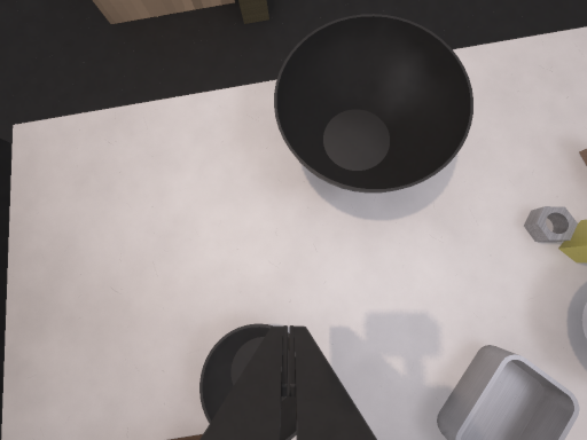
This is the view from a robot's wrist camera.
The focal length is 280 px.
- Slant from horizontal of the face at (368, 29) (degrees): 73
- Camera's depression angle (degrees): 79
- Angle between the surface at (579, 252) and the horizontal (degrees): 89
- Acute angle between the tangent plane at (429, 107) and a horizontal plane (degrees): 59
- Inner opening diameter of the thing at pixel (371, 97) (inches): 6.2
